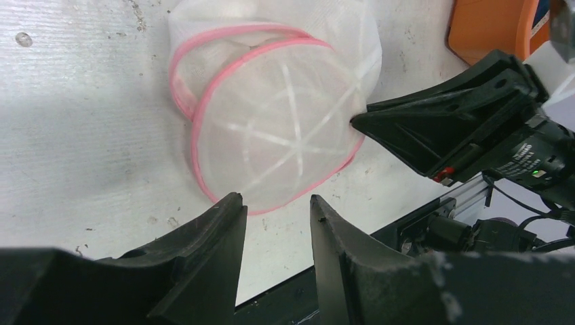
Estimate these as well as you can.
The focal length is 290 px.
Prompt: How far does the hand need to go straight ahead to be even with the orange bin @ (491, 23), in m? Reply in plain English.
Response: Projected onto the approach axis, the distance from the fingertips to the orange bin @ (491, 23) comes to 0.290 meters.

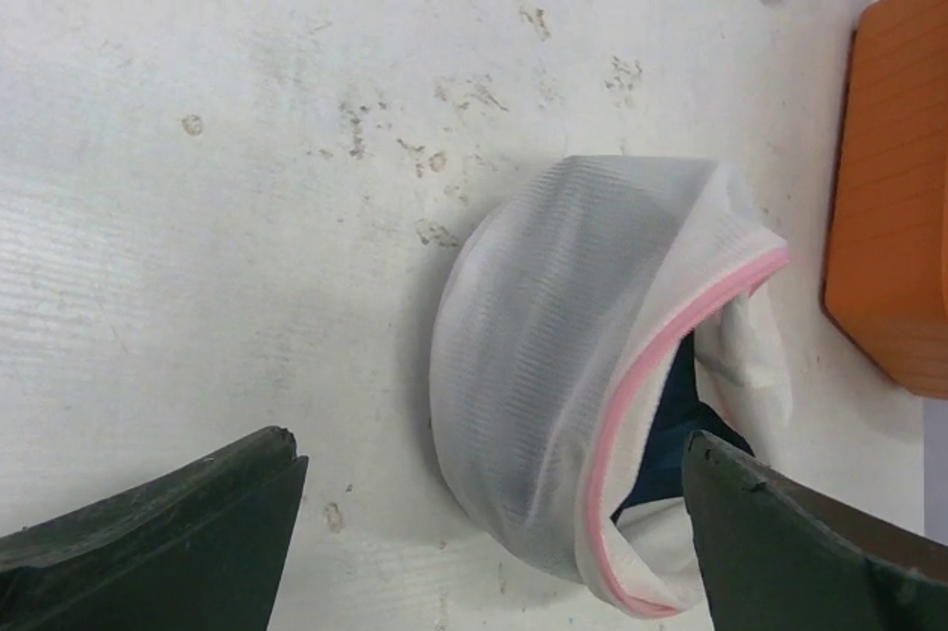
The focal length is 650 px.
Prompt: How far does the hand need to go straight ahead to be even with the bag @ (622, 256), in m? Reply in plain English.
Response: Projected onto the approach axis, the distance from the fingertips to the bag @ (622, 256) comes to 0.096 meters.

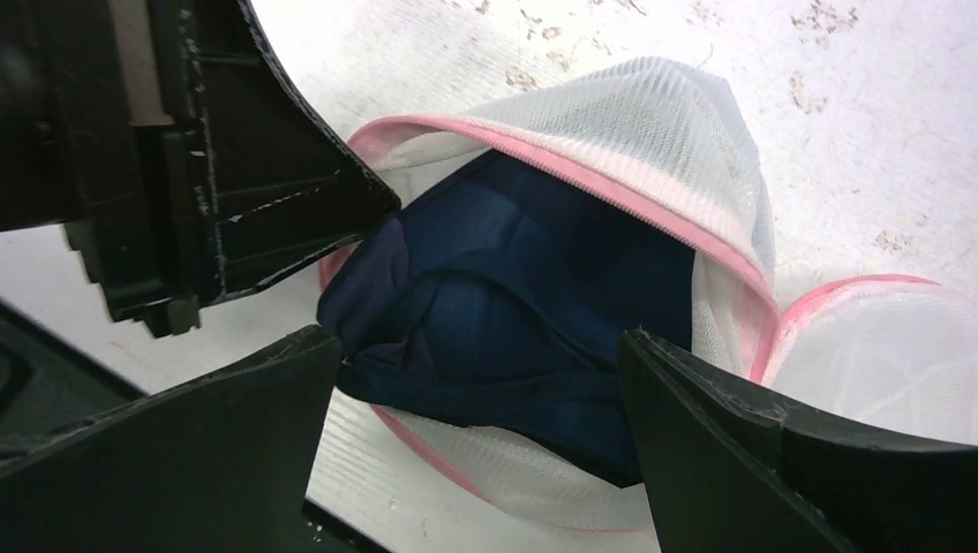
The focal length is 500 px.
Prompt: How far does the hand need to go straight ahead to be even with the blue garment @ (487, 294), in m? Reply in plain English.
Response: Projected onto the approach axis, the distance from the fingertips to the blue garment @ (487, 294) comes to 0.024 meters.

